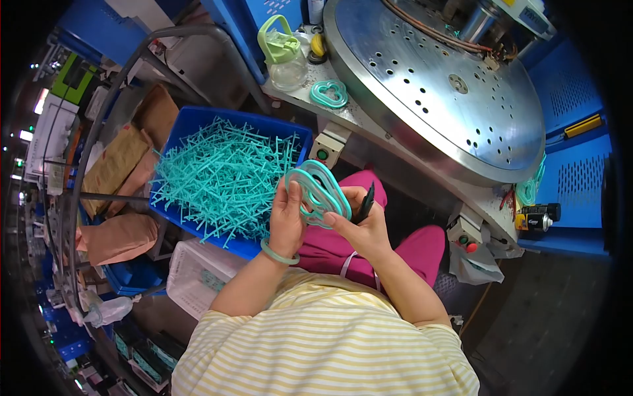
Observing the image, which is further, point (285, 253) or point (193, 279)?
point (193, 279)

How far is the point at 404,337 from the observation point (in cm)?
21.0

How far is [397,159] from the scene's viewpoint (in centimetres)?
91.9

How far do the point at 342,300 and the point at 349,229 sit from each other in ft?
0.396

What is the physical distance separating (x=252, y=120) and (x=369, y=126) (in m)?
0.563

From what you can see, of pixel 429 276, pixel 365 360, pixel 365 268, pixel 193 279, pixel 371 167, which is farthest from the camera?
pixel 193 279

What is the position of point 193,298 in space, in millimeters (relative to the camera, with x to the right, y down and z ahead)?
(-697, 566, 984)

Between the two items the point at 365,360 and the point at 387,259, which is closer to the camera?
the point at 365,360

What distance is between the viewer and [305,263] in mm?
447

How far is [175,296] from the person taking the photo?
2.802 feet

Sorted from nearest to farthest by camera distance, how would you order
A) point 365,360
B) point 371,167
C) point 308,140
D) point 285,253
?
point 365,360 → point 285,253 → point 371,167 → point 308,140

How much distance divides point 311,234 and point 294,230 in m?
0.227

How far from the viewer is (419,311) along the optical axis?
29.3cm

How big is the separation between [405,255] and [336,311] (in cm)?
36.6

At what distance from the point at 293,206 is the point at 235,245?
1.965 feet

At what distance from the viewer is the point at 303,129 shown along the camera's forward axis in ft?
2.338

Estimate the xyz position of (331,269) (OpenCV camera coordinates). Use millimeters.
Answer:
(51, 138, 412)

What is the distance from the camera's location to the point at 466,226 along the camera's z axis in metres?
0.514

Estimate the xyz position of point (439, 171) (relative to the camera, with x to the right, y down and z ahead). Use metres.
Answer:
(0.390, -0.097, 0.502)

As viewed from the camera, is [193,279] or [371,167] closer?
[371,167]

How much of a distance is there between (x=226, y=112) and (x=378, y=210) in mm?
872

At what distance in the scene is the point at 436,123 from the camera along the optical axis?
41.1cm

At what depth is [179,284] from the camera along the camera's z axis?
919mm
